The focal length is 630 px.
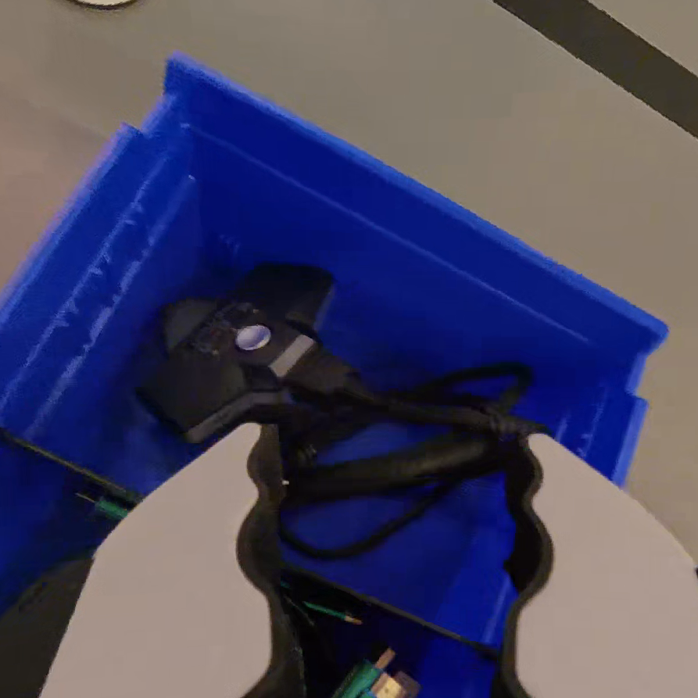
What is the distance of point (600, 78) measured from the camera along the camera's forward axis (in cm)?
44.5

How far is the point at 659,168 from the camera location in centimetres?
42.6

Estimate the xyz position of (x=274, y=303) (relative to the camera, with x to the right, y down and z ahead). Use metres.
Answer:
(-0.030, -0.015, 0.284)

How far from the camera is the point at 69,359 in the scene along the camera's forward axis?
250 millimetres

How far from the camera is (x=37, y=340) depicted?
22.7 centimetres

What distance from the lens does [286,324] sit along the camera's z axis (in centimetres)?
27.2

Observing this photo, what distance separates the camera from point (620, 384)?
0.26 metres

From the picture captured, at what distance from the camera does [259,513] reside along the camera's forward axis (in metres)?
0.10

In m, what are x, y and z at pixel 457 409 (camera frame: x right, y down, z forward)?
(0.039, 0.024, 0.222)

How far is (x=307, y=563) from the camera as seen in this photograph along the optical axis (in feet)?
0.93

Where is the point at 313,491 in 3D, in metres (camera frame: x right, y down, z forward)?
(-0.012, 0.052, 0.219)

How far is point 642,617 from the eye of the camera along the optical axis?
0.07 meters
